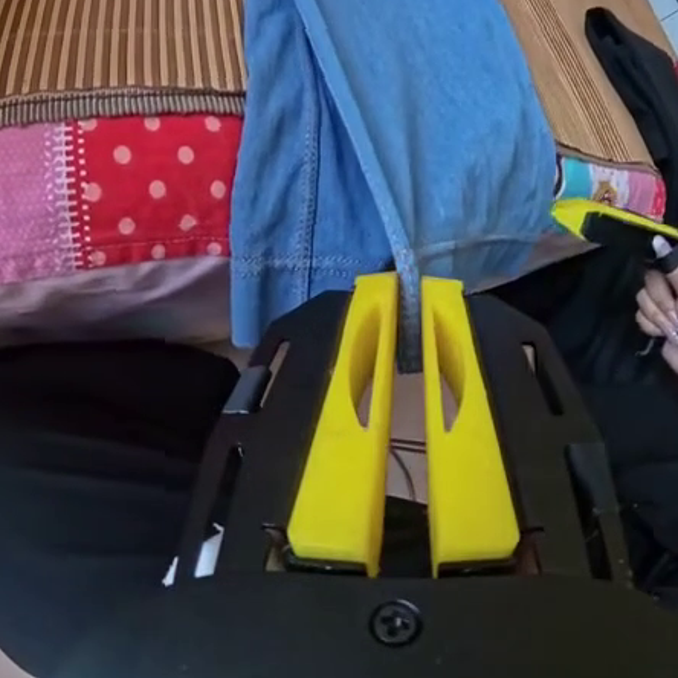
the spot at pixel 315,107 depth (m): 0.212
nearer item, the spot at pixel 249,87 vs the spot at pixel 582,176: spot at pixel 249,87
the spot at pixel 651,356/the spot at pixel 84,260 closer to camera: spot at pixel 84,260
the spot at pixel 335,216 behind the spot at pixel 205,118 (depth) (m): 0.035
3D dist the spot at pixel 249,87 to the spot at pixel 651,356 (m): 0.528
